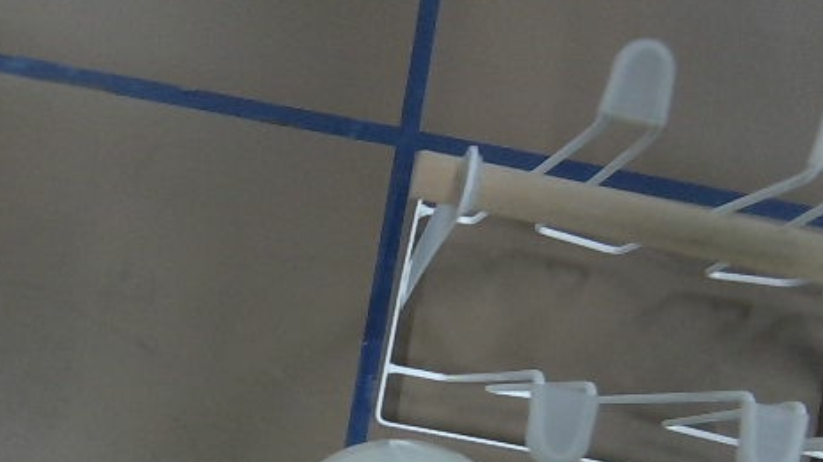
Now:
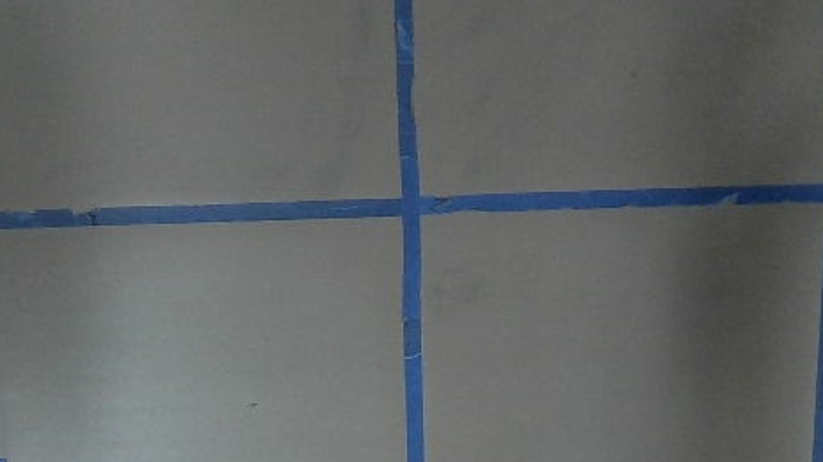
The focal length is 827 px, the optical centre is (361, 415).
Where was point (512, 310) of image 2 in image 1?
out of view
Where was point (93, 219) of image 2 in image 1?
out of view
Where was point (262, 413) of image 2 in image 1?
out of view
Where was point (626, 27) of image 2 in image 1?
[114, 390]
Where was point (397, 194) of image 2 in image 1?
out of view
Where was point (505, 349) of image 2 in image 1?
out of view
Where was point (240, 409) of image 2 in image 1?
out of view
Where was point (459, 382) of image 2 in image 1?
out of view
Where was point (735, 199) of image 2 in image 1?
out of view
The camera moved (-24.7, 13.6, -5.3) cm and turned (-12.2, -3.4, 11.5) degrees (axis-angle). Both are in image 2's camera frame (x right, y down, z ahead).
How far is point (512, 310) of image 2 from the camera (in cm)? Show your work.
Match in image 1: out of view, so can't triangulate
Depth by eye: about 47.3 cm
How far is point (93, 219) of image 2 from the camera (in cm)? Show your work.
Match in image 1: out of view, so can't triangulate
Depth by eye: about 46.5 cm
